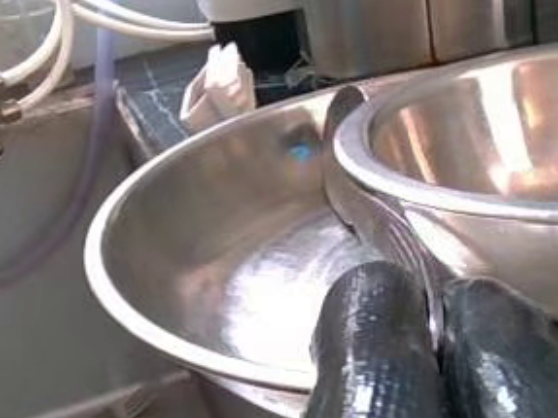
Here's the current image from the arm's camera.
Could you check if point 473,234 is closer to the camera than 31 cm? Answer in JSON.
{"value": true}
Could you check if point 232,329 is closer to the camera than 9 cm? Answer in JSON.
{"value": false}
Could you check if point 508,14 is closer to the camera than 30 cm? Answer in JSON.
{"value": false}
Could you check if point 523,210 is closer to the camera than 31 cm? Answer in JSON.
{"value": true}
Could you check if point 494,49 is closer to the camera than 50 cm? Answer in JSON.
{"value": true}
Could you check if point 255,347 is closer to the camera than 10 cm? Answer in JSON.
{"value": false}
